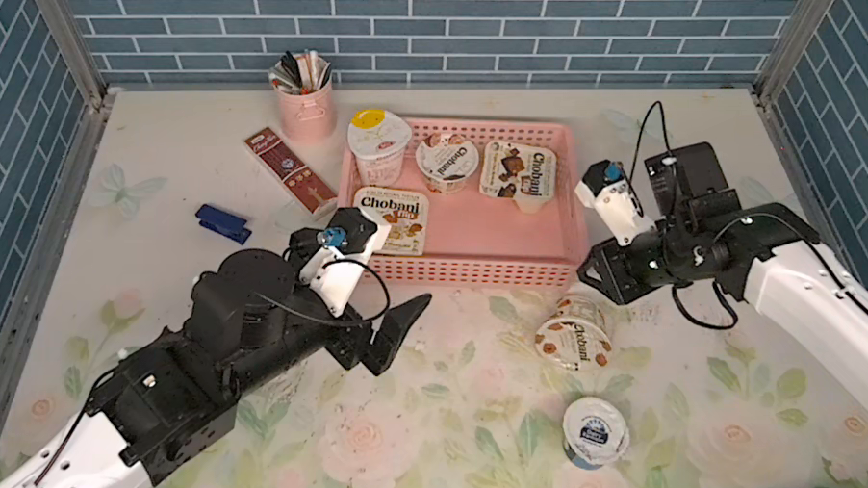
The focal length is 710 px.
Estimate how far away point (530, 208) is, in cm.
105.2
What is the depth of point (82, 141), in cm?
121.8
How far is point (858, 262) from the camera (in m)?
1.05
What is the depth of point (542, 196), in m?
1.03
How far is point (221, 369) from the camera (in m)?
0.52
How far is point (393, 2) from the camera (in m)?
1.14
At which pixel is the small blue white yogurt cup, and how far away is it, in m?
(596, 431), 0.810 m
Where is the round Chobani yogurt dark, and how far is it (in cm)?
(445, 162), 105.9 cm
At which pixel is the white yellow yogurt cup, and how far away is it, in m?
(380, 139), 1.026 m
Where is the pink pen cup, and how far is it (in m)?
(313, 116), 1.096 m
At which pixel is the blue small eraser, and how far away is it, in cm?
(227, 223), 103.3 cm
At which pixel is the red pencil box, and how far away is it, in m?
(297, 176), 1.093 m
